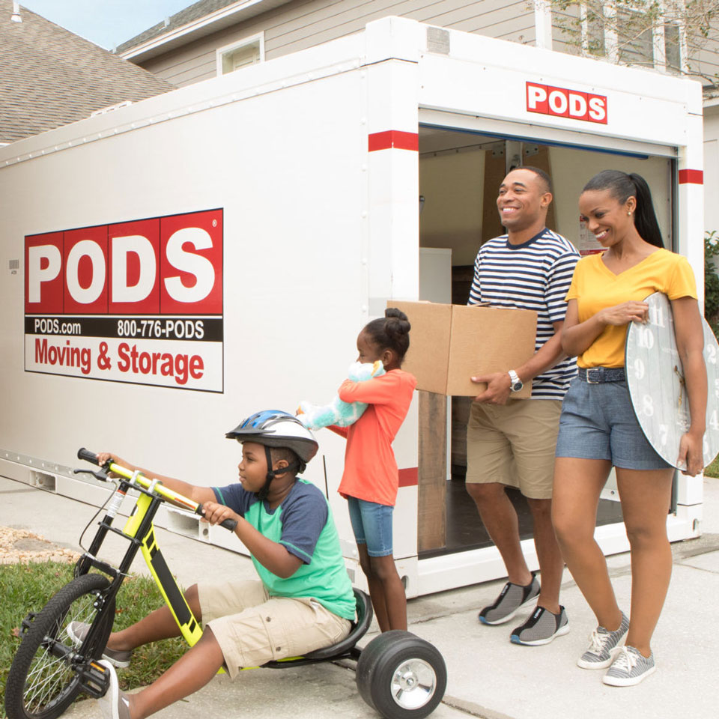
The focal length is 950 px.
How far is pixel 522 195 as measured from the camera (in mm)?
4012

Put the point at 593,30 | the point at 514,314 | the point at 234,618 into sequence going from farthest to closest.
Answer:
the point at 593,30
the point at 514,314
the point at 234,618

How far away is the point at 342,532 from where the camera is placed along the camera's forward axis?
181 inches

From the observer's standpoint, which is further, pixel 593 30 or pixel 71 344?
pixel 593 30

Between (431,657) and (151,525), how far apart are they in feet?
3.43

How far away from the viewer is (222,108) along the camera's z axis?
17.4 feet

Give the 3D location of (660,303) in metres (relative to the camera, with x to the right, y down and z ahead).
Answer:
(1.09, -0.20, 3.42)

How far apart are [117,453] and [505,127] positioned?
10.9 feet

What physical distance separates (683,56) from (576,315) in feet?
32.0

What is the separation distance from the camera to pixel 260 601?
11.1 ft

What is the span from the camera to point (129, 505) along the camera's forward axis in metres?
6.23

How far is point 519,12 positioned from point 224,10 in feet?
17.9

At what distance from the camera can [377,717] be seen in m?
3.25

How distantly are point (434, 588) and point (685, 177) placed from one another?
109 inches

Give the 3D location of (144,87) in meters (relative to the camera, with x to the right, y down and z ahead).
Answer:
(-2.72, -3.46, 12.02)

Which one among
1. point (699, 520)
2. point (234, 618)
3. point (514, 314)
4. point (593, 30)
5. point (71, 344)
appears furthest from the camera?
point (593, 30)

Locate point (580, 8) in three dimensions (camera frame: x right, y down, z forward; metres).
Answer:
(2.73, -4.34, 11.70)

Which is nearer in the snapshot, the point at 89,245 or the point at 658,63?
the point at 89,245

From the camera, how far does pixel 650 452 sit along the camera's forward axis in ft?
11.2

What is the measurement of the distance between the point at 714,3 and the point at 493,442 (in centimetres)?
915

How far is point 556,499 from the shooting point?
11.7ft

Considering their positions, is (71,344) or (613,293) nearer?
(613,293)

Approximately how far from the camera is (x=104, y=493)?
6.31m
